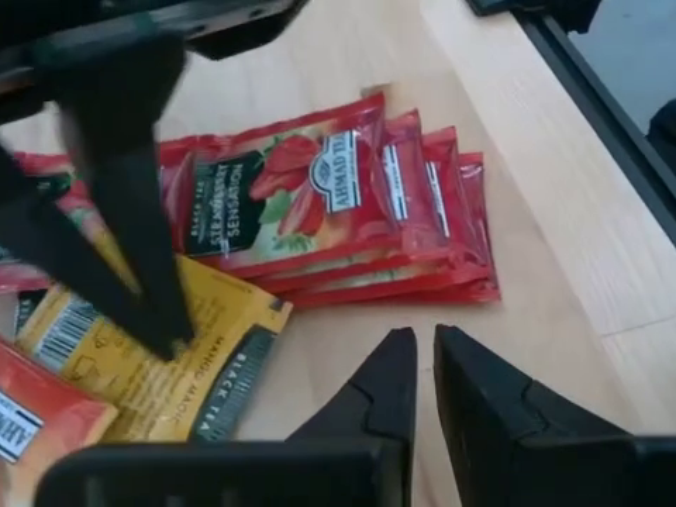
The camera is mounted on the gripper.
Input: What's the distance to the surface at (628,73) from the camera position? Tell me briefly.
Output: It's 1292 millimetres away.
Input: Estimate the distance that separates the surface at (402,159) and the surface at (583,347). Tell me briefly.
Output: Approximately 86 millimetres.
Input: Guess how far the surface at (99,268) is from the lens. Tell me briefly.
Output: The depth is 113 millimetres.
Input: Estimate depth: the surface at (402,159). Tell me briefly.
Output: The depth is 154 millimetres.
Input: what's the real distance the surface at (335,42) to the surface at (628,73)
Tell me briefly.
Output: Somewhere around 1441 millimetres.
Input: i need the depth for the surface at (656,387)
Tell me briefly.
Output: I'd say 132 millimetres.
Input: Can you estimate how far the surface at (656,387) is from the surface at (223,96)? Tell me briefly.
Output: Around 209 millimetres, point to point.
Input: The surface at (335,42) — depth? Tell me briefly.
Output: 232 millimetres from the camera.
